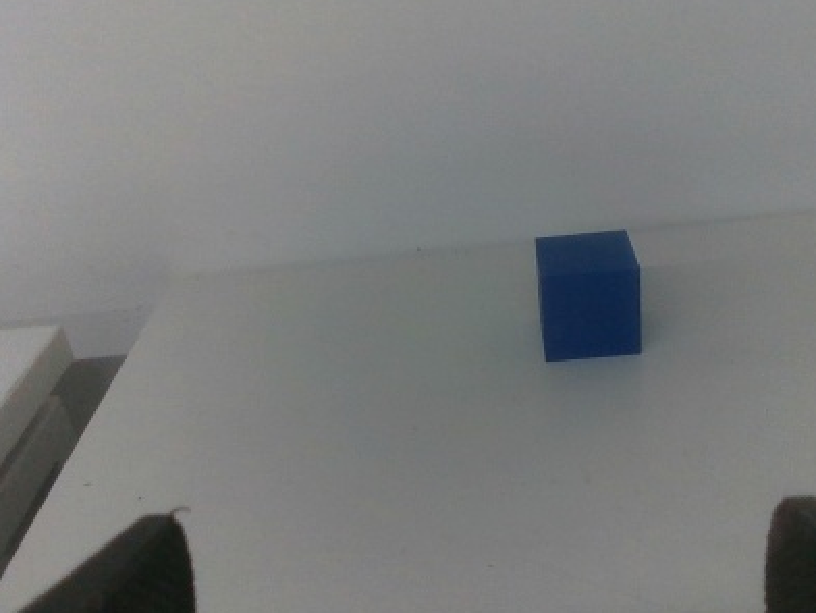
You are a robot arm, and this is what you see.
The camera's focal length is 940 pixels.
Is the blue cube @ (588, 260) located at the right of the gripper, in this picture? yes
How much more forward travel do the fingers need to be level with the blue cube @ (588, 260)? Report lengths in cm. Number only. 37.1
